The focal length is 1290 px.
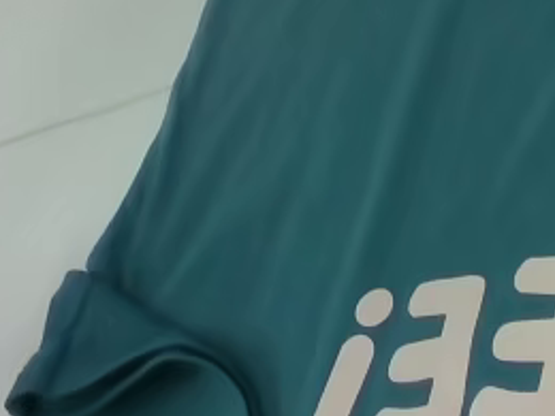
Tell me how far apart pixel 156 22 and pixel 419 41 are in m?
0.224

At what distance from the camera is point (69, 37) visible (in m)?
0.736

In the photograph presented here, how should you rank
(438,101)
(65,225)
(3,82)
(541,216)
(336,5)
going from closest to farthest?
(541,216), (438,101), (336,5), (65,225), (3,82)

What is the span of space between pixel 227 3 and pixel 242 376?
217 millimetres

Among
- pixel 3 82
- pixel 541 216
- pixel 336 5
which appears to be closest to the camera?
pixel 541 216

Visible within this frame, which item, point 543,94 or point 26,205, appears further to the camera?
point 26,205

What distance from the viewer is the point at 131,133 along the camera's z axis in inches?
24.18

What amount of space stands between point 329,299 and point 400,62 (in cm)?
9.7

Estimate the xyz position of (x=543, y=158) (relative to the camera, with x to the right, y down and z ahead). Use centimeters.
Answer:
(8.0, -1.5, 38.5)

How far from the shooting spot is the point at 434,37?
1.509 feet

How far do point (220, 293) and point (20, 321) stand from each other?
6.10 inches

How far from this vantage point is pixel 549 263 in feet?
1.183

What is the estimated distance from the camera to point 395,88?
1.516ft

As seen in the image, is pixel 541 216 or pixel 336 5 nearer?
pixel 541 216

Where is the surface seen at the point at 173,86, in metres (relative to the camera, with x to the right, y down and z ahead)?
(-0.047, -0.056, 0.593)

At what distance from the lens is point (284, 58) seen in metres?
0.534

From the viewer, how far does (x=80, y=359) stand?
520 millimetres

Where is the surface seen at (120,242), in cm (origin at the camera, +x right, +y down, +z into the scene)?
(-6.6, 1.4, 55.1)

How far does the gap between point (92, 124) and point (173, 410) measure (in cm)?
22.8

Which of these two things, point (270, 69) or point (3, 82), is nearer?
point (270, 69)

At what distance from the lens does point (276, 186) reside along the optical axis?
1.601ft

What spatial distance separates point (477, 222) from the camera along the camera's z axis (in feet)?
1.288

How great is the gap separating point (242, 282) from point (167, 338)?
34 mm
